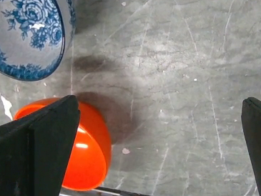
| the point at (160, 135) depth | 12.5 inches. |
| est. distance the orange-red bowl near (83, 144) to the blue-and-white floral bowl near (8, 11) | 6.6 inches. |
| farther object (the orange-red bowl near (83, 144) | the blue-and-white floral bowl near (8, 11)) | The orange-red bowl. |
